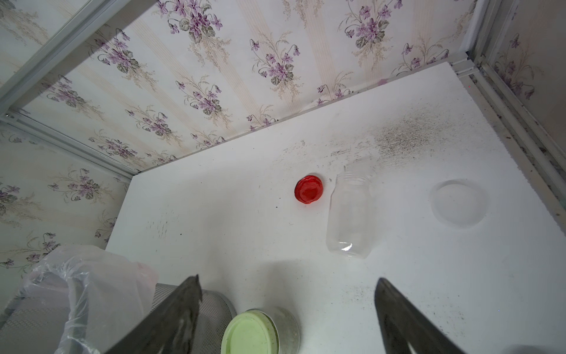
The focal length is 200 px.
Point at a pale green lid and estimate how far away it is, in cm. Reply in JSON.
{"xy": [250, 334], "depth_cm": 27.5}
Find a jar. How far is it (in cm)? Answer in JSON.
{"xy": [348, 240], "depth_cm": 36.4}
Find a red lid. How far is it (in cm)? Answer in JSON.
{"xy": [309, 186], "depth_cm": 44.8}
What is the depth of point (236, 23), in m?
0.424
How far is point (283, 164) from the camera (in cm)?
51.4
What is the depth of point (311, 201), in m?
0.428
